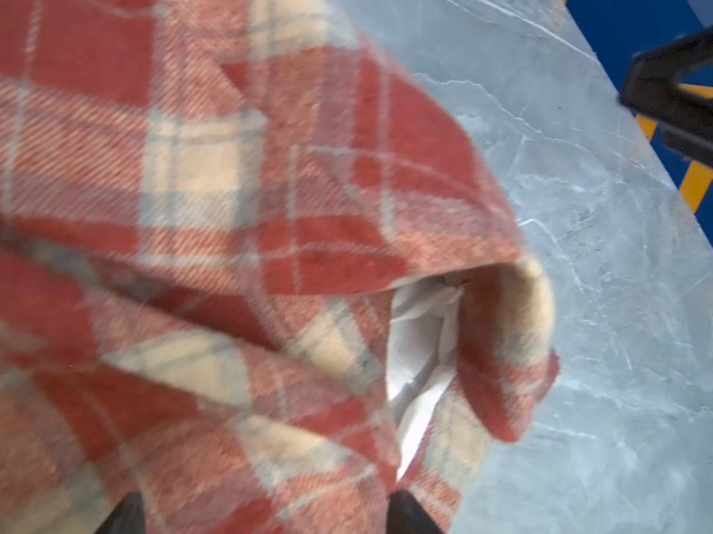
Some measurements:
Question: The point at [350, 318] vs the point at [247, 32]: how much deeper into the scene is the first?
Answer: 3.7 cm

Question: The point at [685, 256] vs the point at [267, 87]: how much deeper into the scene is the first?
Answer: 27.8 cm

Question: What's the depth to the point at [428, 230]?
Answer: 13.8 cm

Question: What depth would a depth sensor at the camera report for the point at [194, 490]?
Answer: 12.1 cm

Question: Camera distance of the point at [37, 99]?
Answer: 11.2 cm

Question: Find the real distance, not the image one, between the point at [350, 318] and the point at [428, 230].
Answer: 5.8 cm

